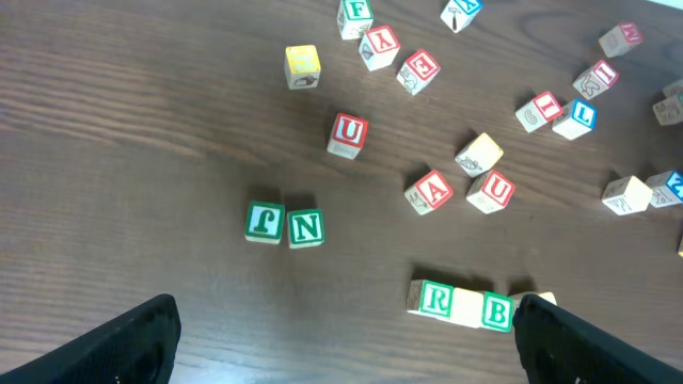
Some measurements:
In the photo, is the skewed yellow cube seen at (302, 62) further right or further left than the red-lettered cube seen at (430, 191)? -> Left.
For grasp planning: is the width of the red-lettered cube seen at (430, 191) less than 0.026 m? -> No.
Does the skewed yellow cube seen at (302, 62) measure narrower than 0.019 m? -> No.
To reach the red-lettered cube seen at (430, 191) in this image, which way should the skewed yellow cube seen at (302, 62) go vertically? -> Down.
